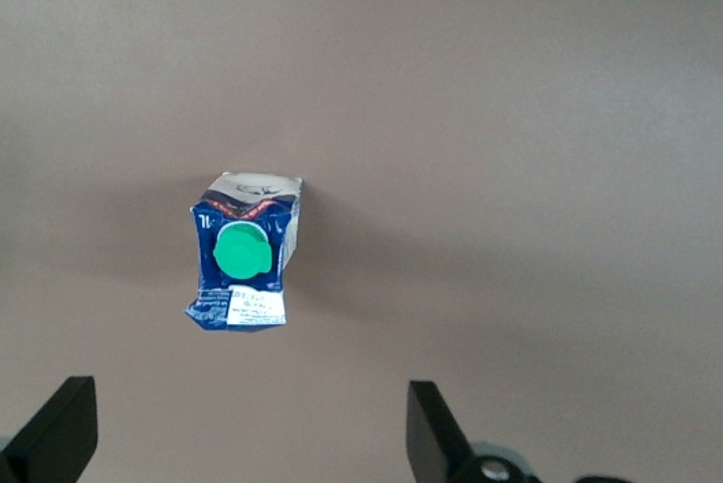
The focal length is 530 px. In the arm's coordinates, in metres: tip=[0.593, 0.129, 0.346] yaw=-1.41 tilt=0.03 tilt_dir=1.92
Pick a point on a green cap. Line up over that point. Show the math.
Green cap: at (241, 252)
Going straight down, the gripper lands at: (278, 273)
Gap right in the image ≈ -0.021 m
Gap up in the image ≈ 0.014 m
Image right, in the arm's axes = (cos(yaw), sin(yaw)) = (cos(-1.41), sin(-1.41)) = (0.160, -0.987)
Image up, in the arm's axes = (-sin(yaw), cos(yaw)) = (0.987, 0.160)
Move = gap right × image right + gap up × image up = -0.021 × (0.160, -0.987) + 0.014 × (0.987, 0.160) = (0.010, 0.023) m
New position = tip + move = (0.593, 0.129) + (0.010, 0.023) = (0.603, 0.152) m
Length of the move = √(0.010² + 0.023²) = 0.025 m
Lined up before the move (within 0.02 m)? 0.025 ≥ 0.02, so no
